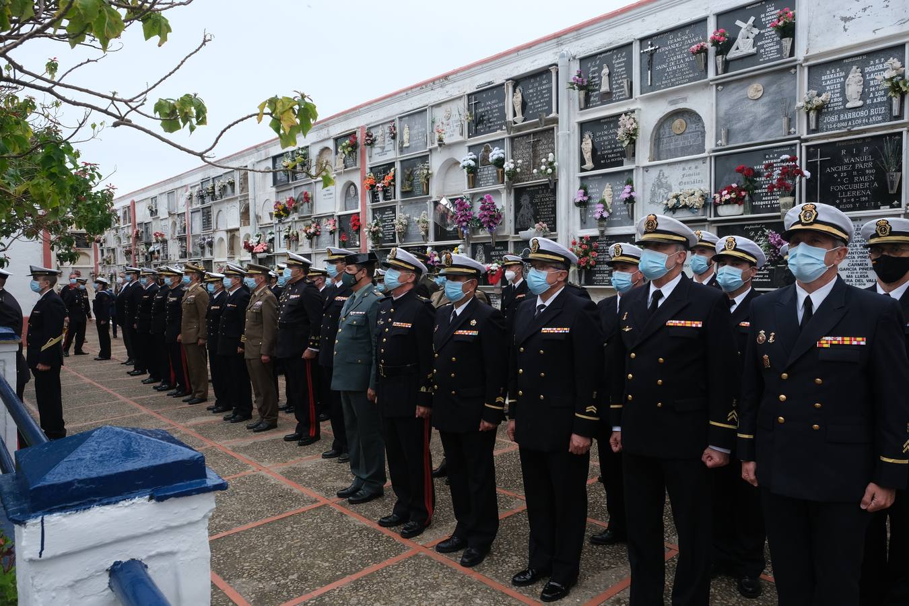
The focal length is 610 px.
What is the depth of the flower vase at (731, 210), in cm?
855.1
